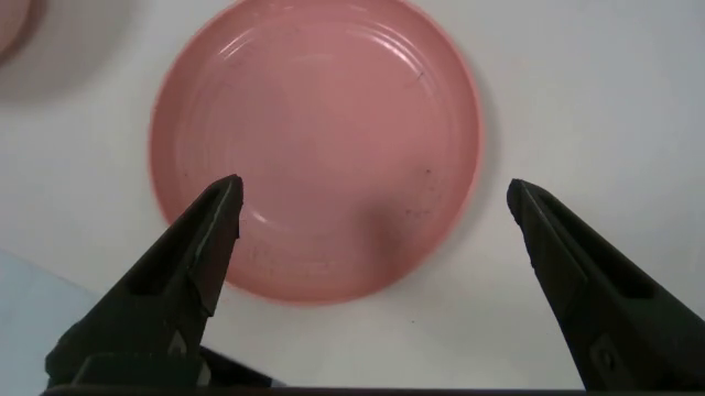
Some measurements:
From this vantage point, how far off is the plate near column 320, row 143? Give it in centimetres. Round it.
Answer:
approx. 24 cm
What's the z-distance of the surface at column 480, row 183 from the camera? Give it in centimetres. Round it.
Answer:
approx. 22 cm
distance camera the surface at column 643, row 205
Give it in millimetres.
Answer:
approx. 218 mm
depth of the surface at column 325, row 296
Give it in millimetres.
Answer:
approx. 206 mm
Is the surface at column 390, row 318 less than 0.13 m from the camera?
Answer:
no
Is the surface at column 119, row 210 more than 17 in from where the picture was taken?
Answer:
no
